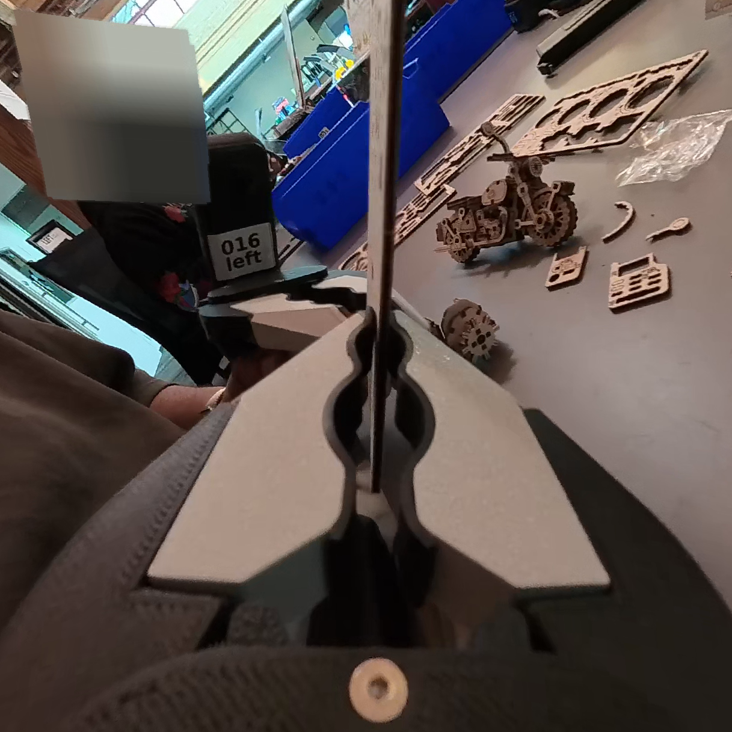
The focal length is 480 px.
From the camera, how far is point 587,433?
0.689 ft

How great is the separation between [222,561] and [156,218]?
1333mm

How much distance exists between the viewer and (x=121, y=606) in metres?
0.063

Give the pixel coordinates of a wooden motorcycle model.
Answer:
(505, 210)

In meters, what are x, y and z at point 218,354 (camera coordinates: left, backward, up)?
(0.440, -1.477, 0.036)

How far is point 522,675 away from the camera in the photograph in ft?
0.168

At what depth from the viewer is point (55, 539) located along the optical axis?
24.1 cm

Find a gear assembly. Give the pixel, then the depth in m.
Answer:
(471, 332), 0.280 m

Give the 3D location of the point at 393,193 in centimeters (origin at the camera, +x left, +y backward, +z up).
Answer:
(-0.6, -10.7, 3.8)

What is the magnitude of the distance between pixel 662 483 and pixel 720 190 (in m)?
0.174

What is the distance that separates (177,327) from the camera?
1.425 meters

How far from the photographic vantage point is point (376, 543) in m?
0.258

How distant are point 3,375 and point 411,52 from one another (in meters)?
0.891

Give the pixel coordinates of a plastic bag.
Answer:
[680, 147]

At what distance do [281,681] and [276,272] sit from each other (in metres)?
0.279

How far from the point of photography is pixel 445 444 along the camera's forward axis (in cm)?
8.6

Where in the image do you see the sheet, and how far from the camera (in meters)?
(383, 153), 0.106 meters

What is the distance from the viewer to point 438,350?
112mm
